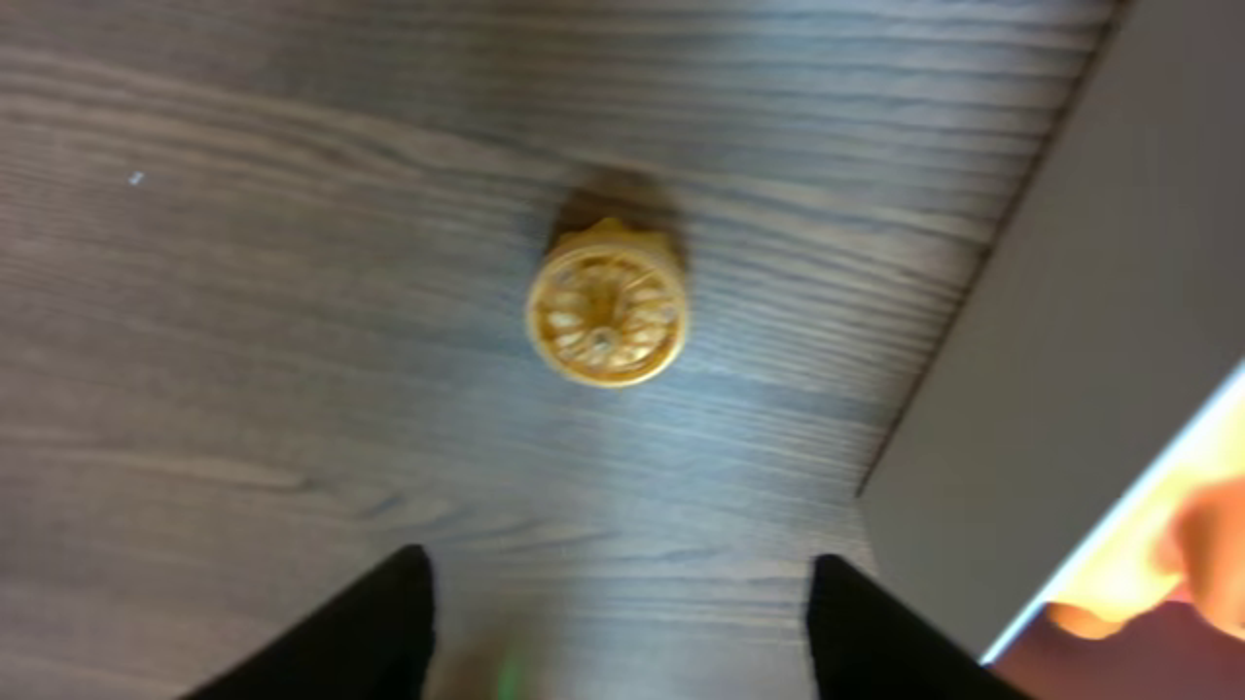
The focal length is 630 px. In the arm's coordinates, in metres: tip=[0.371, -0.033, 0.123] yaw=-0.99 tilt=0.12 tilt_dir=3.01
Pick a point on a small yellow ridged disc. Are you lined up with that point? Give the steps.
Small yellow ridged disc: pixel (607, 300)
Where the gripper would land: (651, 277)
Gap right in the image ≈ -0.013 m
Gap up in the image ≈ -0.008 m
Image right, in the arm's axes = (cos(yaw), sin(yaw)) = (cos(-0.99), sin(-0.99)) = (0.549, -0.836)
Image up, in the arm's axes = (-sin(yaw), cos(yaw)) = (0.836, 0.549)
Move = gap right × image right + gap up × image up = -0.013 × (0.549, -0.836) + (-0.008) × (0.836, 0.549) = (-0.014, 0.006) m
Target = tip + move = (0.371, -0.033) + (-0.014, 0.006) = (0.357, -0.027) m
Distance to move = √((-0.014)² + 0.006²) = 0.015 m
Lined up (within 0.02 m)? 0.015 < 0.02, so yes
